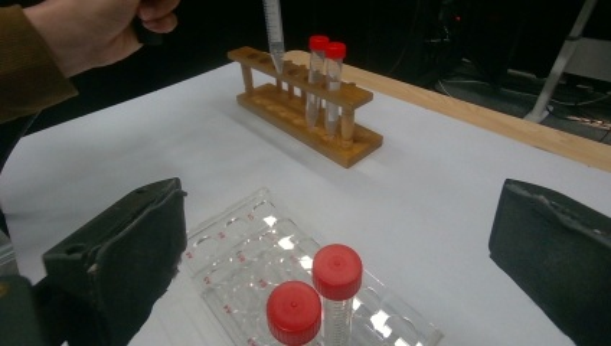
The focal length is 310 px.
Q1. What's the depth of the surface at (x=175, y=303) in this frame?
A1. Approximately 25.5 cm

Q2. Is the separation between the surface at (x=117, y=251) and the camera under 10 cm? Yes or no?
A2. Yes

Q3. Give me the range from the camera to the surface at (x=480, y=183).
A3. Approximately 34.0 cm

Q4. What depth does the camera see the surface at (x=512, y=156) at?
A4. Approximately 37.3 cm

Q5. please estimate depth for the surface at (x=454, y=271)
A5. Approximately 26.2 cm

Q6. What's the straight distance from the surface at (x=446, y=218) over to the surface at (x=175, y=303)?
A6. Approximately 25.7 cm

